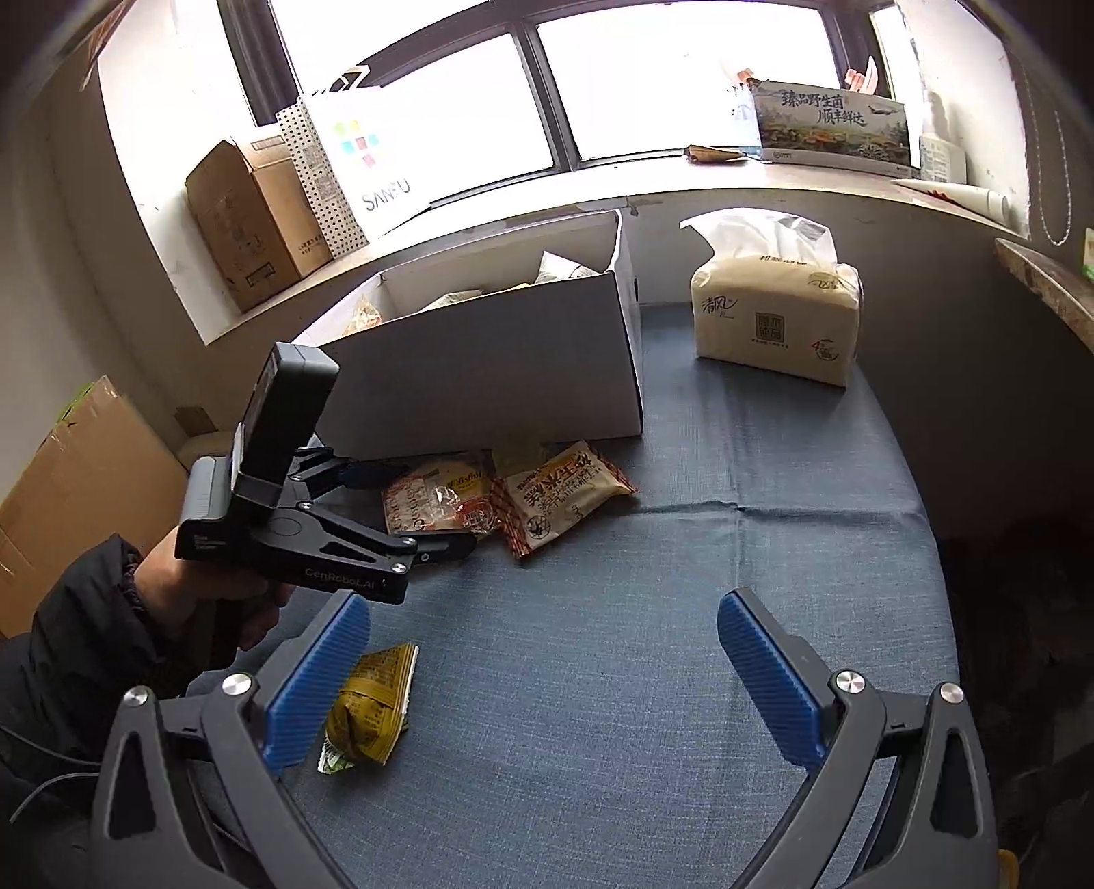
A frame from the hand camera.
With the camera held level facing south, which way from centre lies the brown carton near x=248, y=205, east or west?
East
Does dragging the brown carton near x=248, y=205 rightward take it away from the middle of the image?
No
